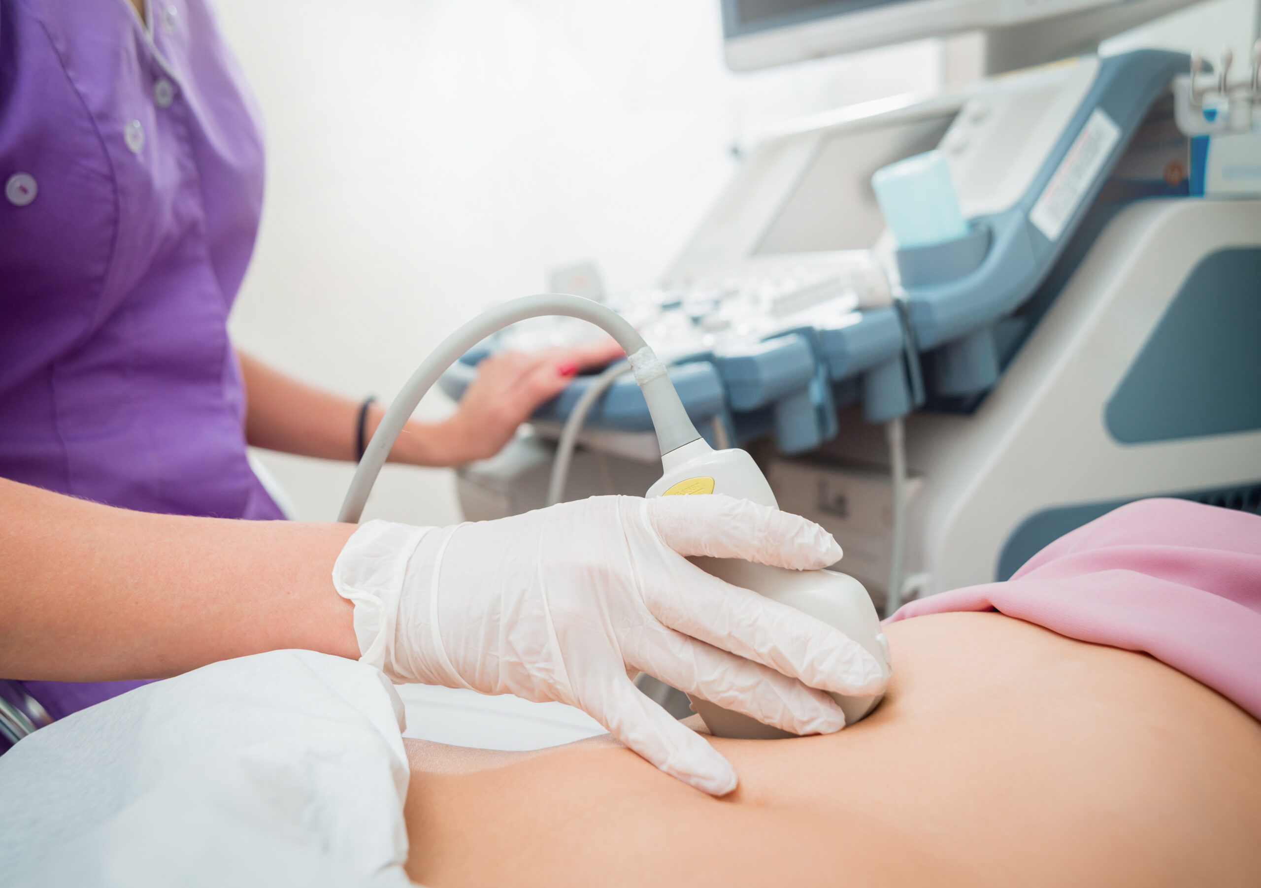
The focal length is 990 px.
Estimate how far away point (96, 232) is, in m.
0.463
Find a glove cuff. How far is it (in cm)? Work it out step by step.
Location: (376, 584)
Edges: (370, 665), (382, 521)
Size in the image = sqrt((382 - 370)^2 + (665 - 521)^2) = 144 px
True size ≈ 5.6 cm
Depth = focal length * true size / size in the image = 990 * 5.6 / 144 = 38.5 cm
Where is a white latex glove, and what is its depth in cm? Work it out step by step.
Location: (609, 617)
Edges: (333, 575), (881, 666)
Size in the image = sqrt((881 - 333)^2 + (666 - 575)^2) = 556 px
True size ≈ 21.1 cm
Depth = focal length * true size / size in the image = 990 * 21.1 / 556 = 37.6 cm
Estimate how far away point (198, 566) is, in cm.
37.8
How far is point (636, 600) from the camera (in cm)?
37.5
